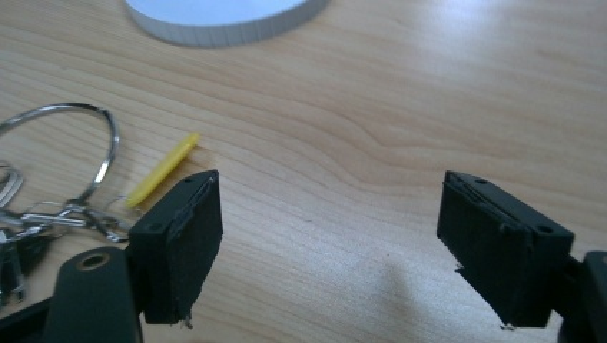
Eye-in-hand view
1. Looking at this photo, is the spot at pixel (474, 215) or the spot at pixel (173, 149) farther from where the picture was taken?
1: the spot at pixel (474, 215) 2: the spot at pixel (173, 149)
2: the spot at pixel (173, 149)
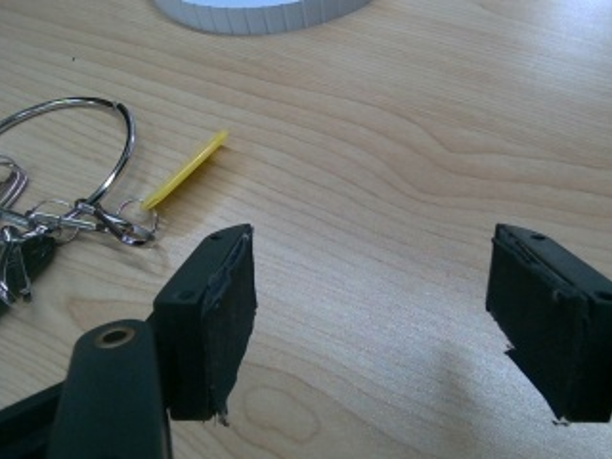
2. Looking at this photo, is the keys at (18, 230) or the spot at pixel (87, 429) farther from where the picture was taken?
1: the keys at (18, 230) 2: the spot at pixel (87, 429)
1: the keys at (18, 230)
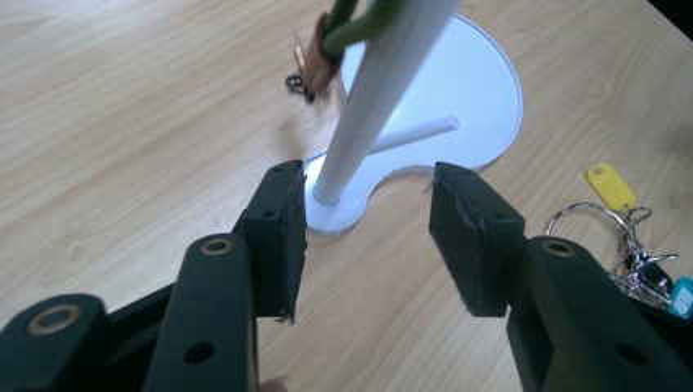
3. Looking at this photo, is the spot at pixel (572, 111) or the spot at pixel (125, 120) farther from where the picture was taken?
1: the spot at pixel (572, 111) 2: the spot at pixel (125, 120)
1: the spot at pixel (572, 111)
